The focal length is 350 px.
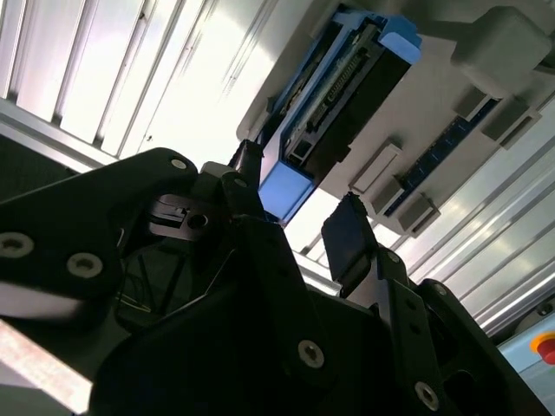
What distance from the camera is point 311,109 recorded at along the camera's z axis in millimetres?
158

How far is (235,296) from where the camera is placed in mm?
79

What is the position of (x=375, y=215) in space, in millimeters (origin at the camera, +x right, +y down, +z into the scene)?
(101, 9, 350)

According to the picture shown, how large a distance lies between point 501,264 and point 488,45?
1.079ft

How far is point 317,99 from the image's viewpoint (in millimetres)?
158

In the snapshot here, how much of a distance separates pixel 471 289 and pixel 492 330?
0.082 m

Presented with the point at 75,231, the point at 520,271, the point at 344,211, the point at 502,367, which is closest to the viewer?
the point at 75,231

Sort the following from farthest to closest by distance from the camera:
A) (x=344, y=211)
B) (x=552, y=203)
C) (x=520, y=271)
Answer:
(x=520, y=271) > (x=552, y=203) > (x=344, y=211)

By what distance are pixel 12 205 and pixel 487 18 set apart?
0.181 m

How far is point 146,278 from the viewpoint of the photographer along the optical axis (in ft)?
4.278

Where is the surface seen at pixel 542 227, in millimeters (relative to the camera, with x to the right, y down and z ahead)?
(285, 23, 364)

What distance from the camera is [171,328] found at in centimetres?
6.5

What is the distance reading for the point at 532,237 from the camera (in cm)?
37.0

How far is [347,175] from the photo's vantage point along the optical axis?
32.8 centimetres

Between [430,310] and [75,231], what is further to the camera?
[430,310]

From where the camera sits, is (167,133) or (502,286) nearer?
(167,133)

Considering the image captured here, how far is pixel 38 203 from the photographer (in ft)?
0.226

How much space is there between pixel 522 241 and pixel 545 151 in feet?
0.349

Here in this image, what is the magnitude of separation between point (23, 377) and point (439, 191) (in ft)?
1.139

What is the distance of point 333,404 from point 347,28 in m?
0.166

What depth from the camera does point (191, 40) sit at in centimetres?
28.1

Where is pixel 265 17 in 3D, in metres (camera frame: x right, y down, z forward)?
(-0.008, -0.150, 0.271)
